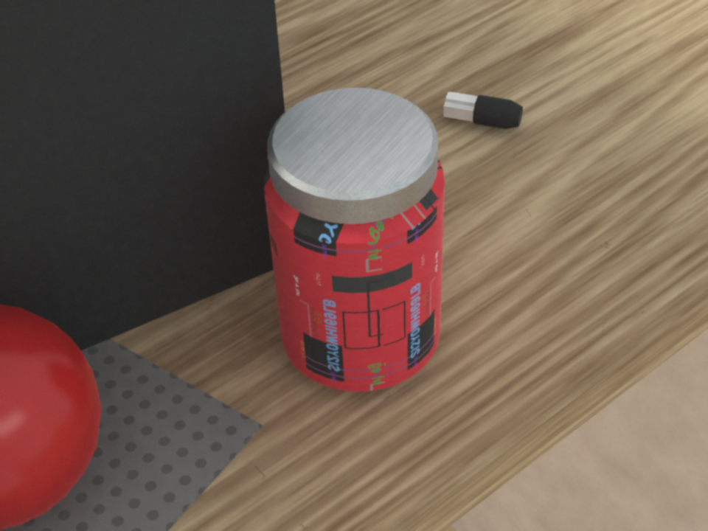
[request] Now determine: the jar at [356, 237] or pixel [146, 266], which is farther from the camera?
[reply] Probably pixel [146, 266].
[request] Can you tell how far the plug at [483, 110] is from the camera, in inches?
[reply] That's 23.3 in.
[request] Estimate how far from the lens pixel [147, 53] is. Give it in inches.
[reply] Pixel [147, 53] sits about 16.9 in away.
